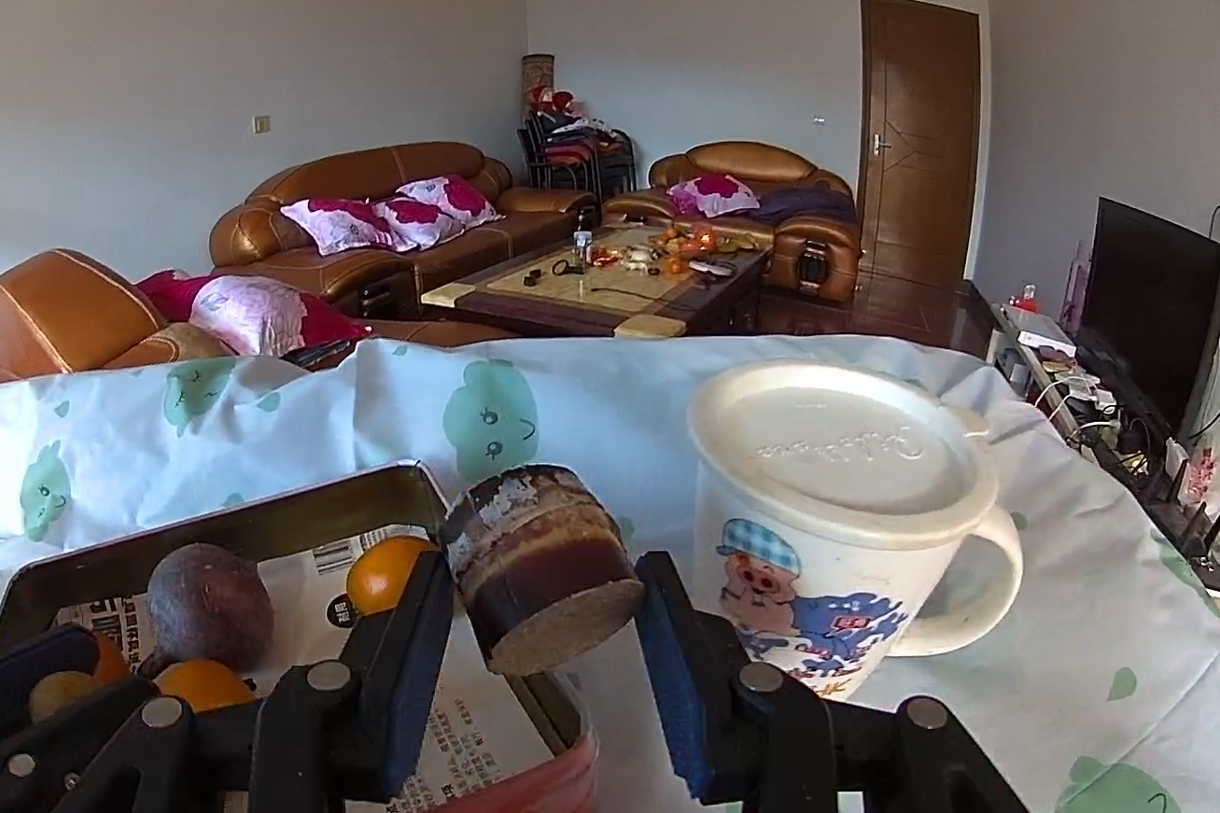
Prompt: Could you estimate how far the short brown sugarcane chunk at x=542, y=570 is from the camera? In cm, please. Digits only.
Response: 9.7

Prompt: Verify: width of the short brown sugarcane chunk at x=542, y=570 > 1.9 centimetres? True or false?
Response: True

